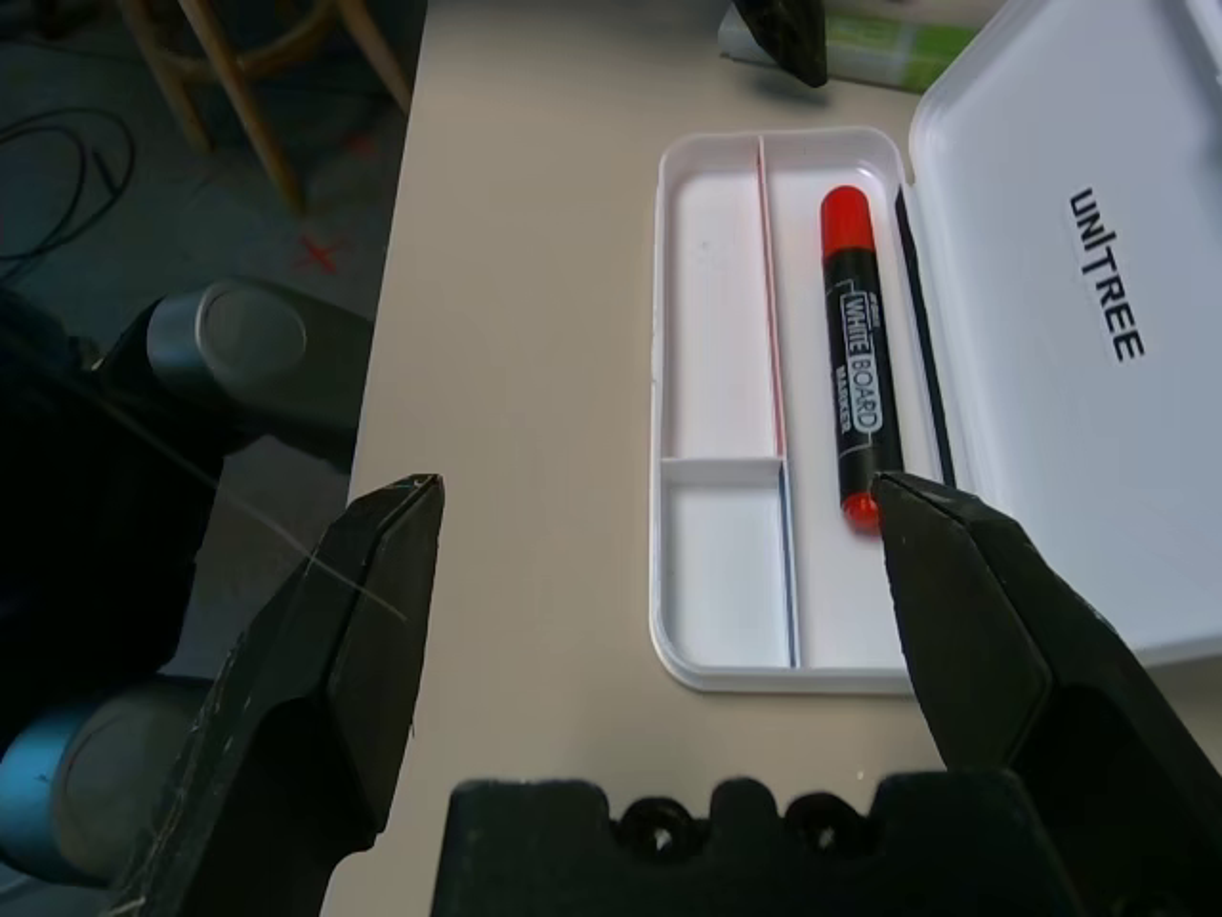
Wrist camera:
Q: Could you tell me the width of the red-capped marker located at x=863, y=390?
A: 16 millimetres
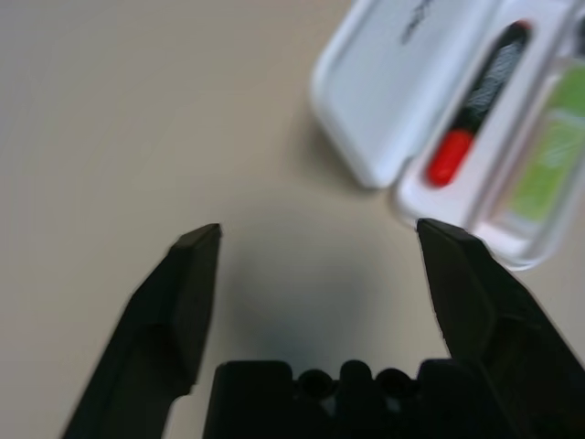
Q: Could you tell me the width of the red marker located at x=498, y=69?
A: 16 millimetres
